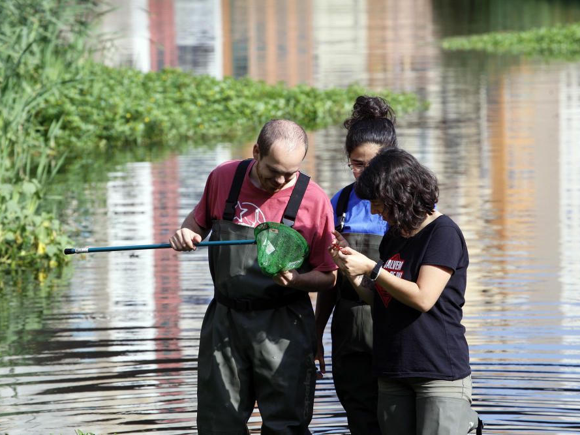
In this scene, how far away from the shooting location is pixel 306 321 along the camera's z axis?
8.71 meters

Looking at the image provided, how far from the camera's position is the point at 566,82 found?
142ft

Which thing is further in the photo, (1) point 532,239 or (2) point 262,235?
(1) point 532,239

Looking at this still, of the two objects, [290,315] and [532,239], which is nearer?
[290,315]

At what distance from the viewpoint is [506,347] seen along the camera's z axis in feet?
44.0

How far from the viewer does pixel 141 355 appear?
537 inches

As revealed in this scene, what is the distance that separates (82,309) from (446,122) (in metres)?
19.2

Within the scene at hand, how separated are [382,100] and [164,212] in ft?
42.7

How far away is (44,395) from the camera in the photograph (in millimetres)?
12209

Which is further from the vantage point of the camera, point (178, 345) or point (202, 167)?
point (202, 167)

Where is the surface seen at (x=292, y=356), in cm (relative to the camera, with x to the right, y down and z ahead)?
(1, 54, 859)

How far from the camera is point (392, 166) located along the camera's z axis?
7696mm

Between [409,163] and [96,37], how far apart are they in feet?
79.0

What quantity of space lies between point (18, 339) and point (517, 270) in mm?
4436

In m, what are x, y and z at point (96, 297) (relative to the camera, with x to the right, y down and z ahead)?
(-1.45, 0.60, 16.64)

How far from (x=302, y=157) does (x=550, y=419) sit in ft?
10.3

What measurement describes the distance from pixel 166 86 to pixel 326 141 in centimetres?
716

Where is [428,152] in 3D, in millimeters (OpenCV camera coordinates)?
(1817, -844, 29019)

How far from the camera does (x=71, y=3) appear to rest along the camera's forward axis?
2935cm

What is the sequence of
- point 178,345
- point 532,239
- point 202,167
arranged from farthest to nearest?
point 202,167 → point 532,239 → point 178,345

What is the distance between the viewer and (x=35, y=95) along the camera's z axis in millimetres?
21559

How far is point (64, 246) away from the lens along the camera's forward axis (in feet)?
60.6

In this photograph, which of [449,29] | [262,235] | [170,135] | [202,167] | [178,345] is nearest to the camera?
[262,235]
